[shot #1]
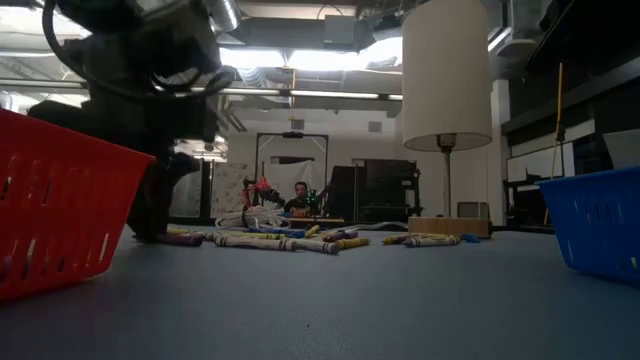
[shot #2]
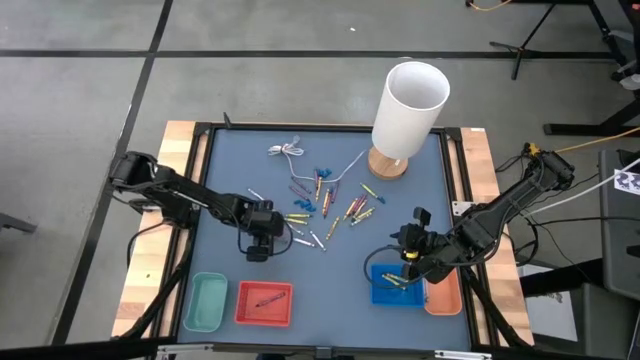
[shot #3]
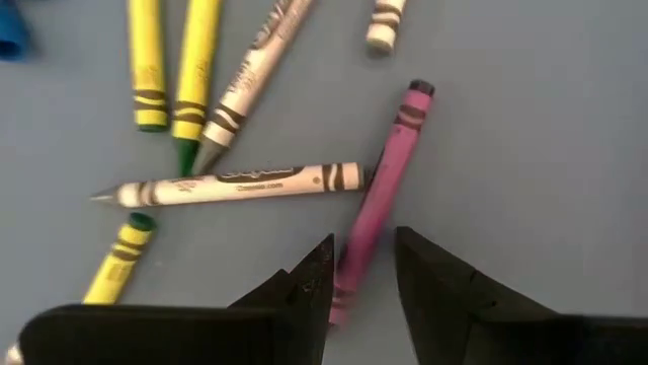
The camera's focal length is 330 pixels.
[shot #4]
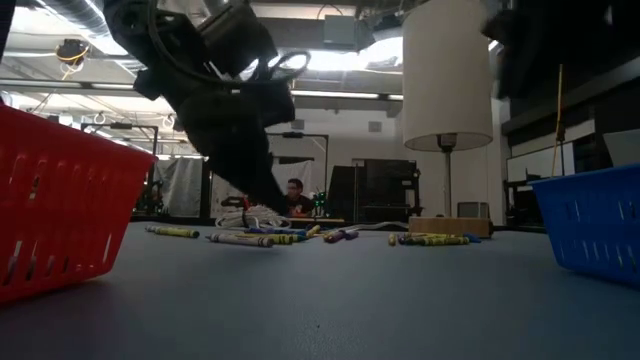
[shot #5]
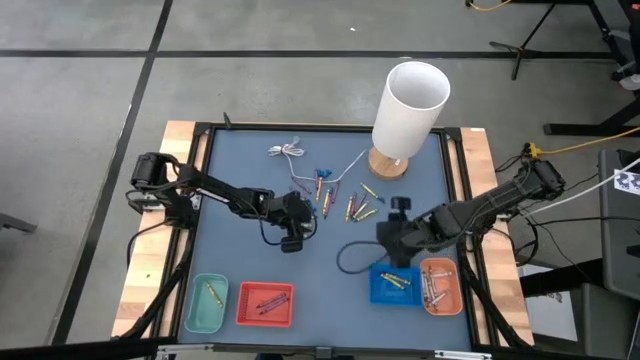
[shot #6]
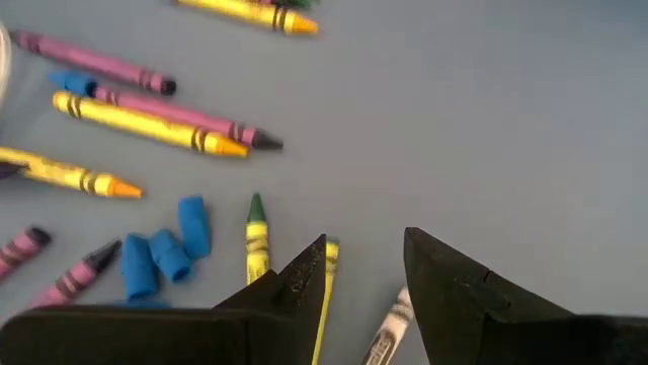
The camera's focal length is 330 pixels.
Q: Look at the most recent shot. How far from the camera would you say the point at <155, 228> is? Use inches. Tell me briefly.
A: That's 5.4 inches.
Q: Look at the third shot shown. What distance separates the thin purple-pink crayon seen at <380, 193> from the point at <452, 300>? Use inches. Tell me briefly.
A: It's about 1.7 inches.
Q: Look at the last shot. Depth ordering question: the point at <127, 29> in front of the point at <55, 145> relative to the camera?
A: No.
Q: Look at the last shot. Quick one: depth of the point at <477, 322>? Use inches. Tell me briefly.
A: Estimated at 2.4 inches.
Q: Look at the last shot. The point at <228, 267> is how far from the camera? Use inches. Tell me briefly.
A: Estimated at 5.2 inches.
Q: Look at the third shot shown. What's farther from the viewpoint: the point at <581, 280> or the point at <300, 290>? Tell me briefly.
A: The point at <581, 280> is further away.
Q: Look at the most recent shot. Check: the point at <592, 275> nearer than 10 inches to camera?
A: Yes.
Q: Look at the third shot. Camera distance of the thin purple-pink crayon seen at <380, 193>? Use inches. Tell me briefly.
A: Close to 4.0 inches.
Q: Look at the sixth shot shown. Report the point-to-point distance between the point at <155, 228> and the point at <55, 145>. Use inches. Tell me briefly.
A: approx 2.5 inches
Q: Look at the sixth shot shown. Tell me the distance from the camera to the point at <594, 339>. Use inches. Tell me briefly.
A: The depth is 1.4 inches.
